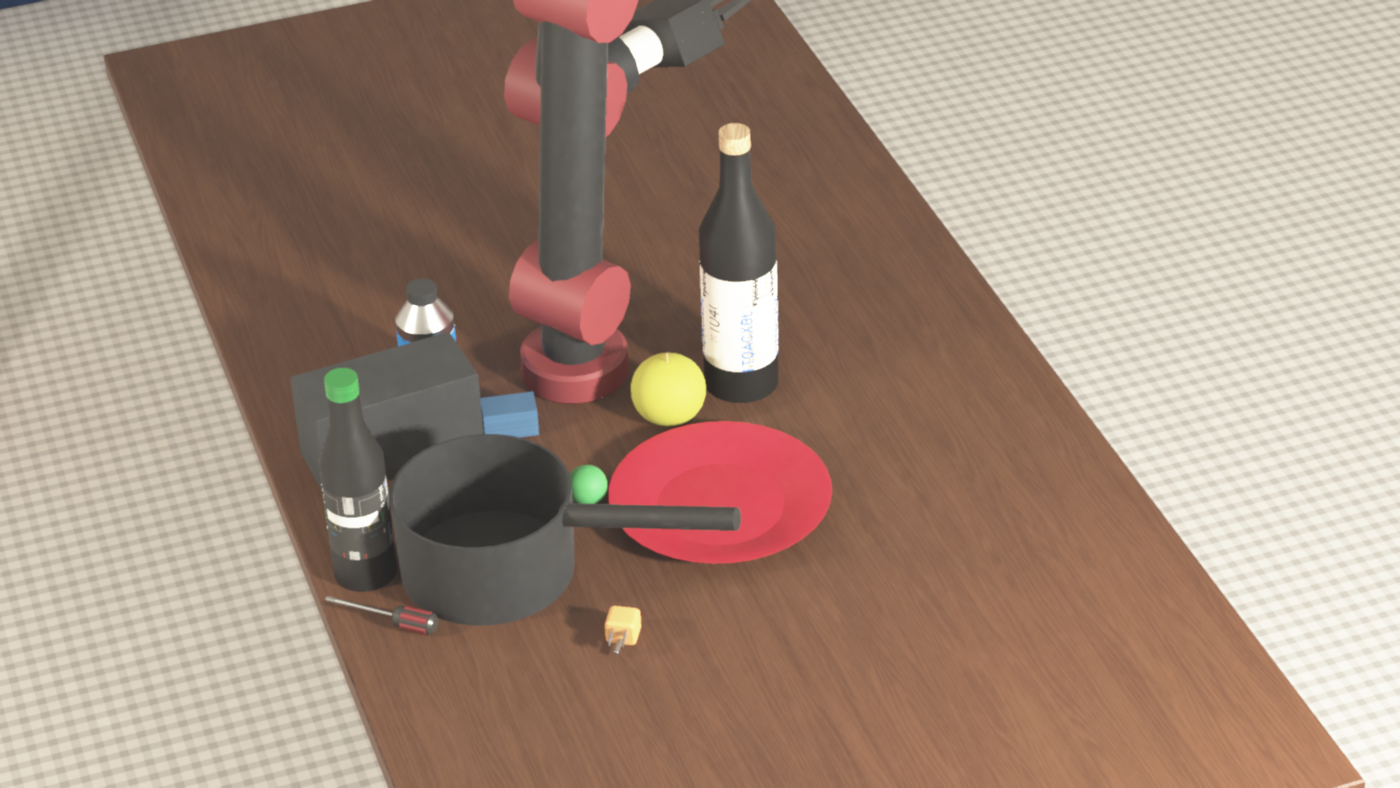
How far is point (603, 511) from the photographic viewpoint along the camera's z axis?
2.837 meters

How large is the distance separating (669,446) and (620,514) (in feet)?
0.750

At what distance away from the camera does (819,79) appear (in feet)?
11.842

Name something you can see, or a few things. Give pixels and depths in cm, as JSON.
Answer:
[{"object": "plate", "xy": [726, 476], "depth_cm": 302.5}, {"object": "plug", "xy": [622, 626], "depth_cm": 282.6}]

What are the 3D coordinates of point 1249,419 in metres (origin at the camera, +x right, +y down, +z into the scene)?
(0.777, 0.036, 4.364)

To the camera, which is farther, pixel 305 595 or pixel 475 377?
pixel 305 595

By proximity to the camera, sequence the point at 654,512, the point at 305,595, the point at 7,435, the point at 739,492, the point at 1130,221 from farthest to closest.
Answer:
the point at 1130,221 → the point at 7,435 → the point at 305,595 → the point at 739,492 → the point at 654,512

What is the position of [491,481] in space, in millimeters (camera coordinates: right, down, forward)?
(-201, 84, 2973)

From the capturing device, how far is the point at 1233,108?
500.9 centimetres

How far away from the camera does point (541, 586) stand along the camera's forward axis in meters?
2.866

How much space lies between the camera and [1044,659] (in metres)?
2.808

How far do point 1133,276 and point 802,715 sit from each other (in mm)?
2023

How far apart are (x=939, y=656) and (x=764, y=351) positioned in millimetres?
425

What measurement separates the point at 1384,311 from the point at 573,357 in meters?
1.836

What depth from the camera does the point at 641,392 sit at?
10.048 feet

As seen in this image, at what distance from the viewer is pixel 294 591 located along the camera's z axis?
4.133m

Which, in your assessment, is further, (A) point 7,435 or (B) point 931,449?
(A) point 7,435

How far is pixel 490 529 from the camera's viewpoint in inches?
117.01
